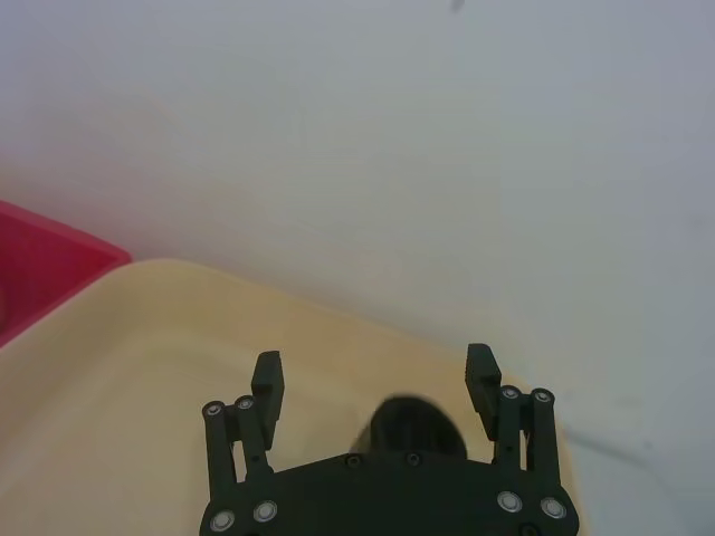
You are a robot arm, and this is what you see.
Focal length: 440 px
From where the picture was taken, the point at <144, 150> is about 37.9 cm away.
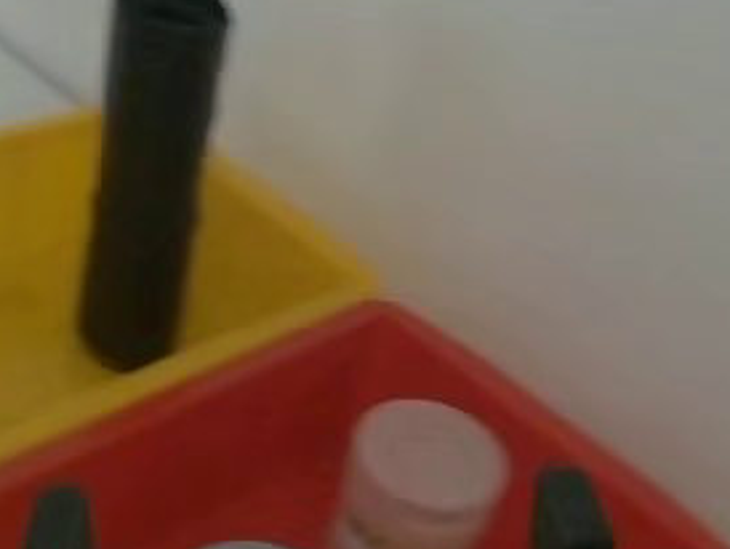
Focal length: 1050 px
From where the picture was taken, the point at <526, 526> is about 39.3 cm away.
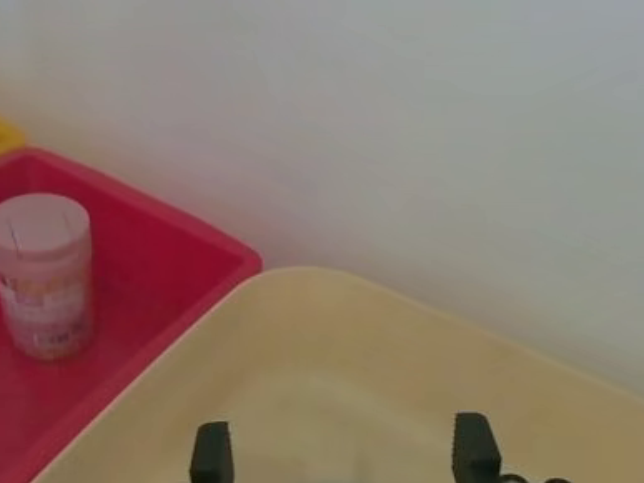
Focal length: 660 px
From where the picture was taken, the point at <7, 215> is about 32.6 cm away.
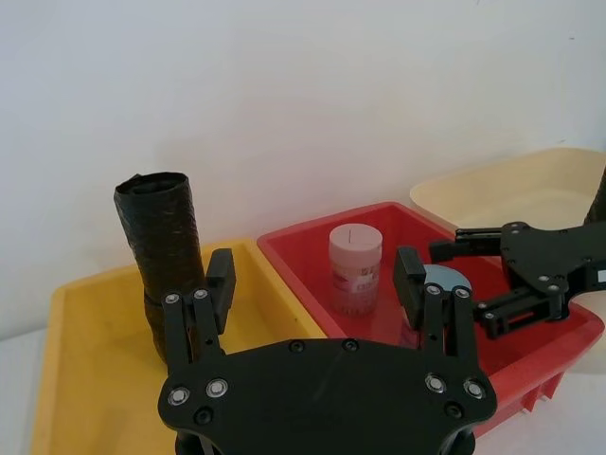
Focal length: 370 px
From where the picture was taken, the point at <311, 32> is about 38.0 cm away.
